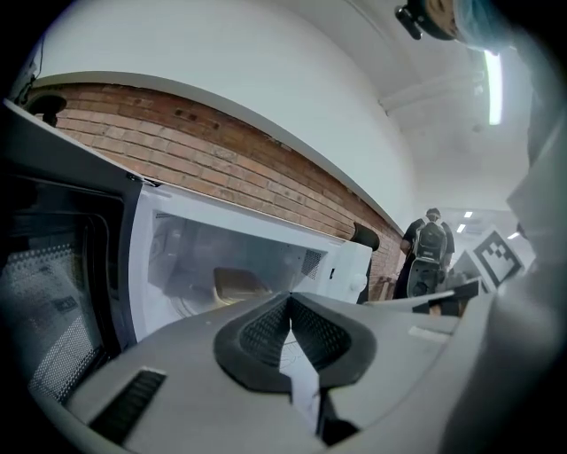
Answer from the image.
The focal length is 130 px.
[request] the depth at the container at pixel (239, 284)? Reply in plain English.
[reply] From the lens, the container at pixel (239, 284) is about 26.0 centimeters away.
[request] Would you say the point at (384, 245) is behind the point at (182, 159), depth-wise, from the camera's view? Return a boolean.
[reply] true
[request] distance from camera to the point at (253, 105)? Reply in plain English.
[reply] The depth of the point at (253, 105) is 42.7 centimeters.
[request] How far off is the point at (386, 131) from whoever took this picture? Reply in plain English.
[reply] The estimated depth of the point at (386, 131) from the camera is 113.1 centimeters.
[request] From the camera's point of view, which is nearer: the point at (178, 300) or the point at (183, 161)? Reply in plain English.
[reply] Weighing the point at (178, 300) against the point at (183, 161) for camera distance, the nearer is the point at (178, 300).
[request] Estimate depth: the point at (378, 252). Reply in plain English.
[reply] The point at (378, 252) appears at a camera distance of 139.2 centimeters.
